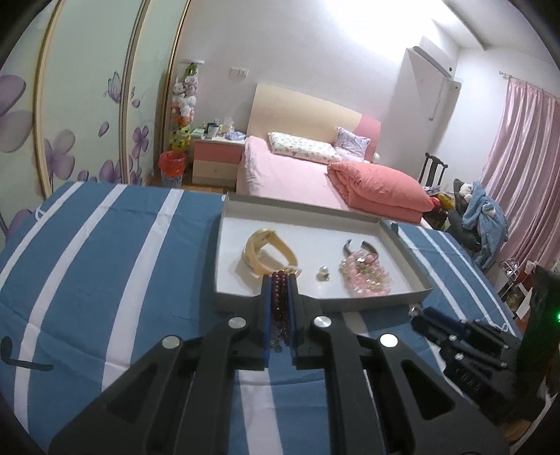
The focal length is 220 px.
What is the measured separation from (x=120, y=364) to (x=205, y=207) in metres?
0.286

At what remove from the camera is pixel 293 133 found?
2.046 meters

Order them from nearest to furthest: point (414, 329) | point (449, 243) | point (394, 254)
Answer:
point (414, 329), point (394, 254), point (449, 243)

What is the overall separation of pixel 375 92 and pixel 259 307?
268.0cm

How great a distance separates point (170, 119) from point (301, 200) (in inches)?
60.40

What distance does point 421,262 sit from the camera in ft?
1.292

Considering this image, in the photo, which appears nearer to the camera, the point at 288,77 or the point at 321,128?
the point at 288,77

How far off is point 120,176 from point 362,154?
7.504 ft

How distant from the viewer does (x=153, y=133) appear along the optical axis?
5.243 feet

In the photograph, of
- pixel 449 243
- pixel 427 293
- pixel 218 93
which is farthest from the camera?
pixel 218 93

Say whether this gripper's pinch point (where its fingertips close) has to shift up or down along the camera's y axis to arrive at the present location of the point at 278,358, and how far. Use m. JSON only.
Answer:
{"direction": "down", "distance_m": 0.093}

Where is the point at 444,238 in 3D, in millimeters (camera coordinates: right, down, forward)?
(544, 32, 557)

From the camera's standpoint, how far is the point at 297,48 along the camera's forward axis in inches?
61.85

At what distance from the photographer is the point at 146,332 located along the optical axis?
6.46 inches

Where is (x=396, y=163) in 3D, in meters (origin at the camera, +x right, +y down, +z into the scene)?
(1.584, -0.881, 2.514)

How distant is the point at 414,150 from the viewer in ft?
7.978

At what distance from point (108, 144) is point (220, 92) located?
4.095ft

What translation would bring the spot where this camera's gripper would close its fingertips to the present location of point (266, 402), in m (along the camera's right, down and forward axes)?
(-0.011, 0.119, 0.013)

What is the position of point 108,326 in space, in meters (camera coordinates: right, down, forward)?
(-0.173, 0.100, 0.149)

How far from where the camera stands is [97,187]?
0.325 meters

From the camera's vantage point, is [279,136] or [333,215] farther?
[279,136]

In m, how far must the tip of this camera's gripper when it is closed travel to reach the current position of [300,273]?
0.164

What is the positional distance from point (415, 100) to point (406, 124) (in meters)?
0.386

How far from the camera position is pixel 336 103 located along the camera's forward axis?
1.975m

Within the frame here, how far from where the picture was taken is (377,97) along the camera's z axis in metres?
1.966

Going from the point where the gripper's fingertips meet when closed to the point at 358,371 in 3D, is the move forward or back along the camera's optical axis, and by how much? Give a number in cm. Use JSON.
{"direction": "back", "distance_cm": 8.2}

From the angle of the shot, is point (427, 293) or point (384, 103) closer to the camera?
point (427, 293)
